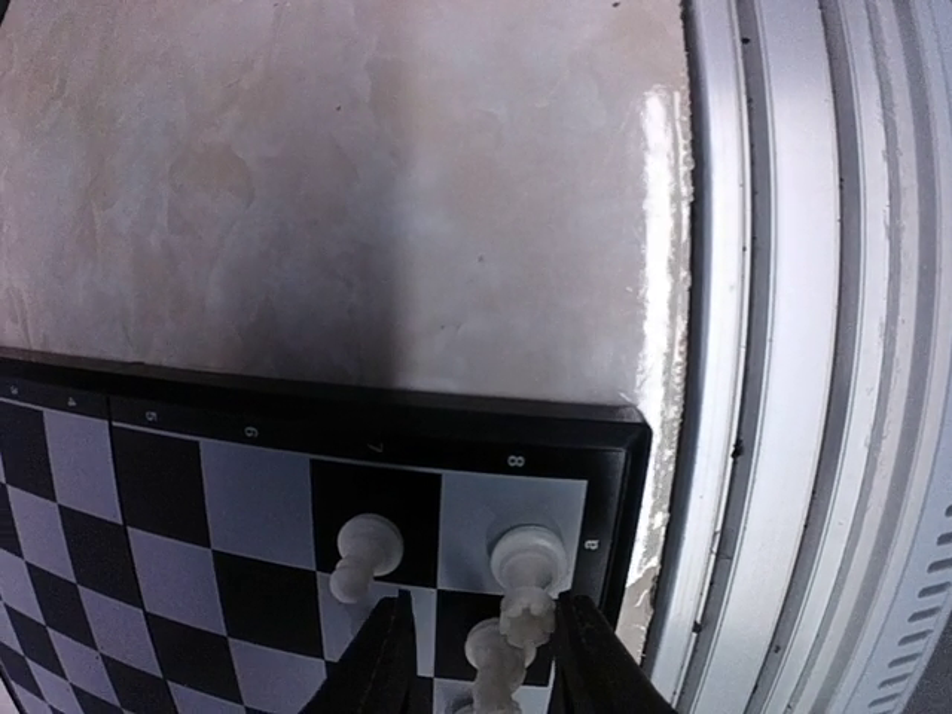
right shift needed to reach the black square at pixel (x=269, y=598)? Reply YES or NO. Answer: NO
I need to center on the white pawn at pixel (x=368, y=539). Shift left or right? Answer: From what I can see, left.
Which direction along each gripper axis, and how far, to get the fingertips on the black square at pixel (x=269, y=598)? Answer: Shift 58 millimeters left, 27 millimeters down and 22 millimeters forward.
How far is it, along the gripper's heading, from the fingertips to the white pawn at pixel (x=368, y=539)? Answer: 22 millimeters from the fingertips.
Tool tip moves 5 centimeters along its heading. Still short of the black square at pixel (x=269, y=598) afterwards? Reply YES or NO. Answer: NO
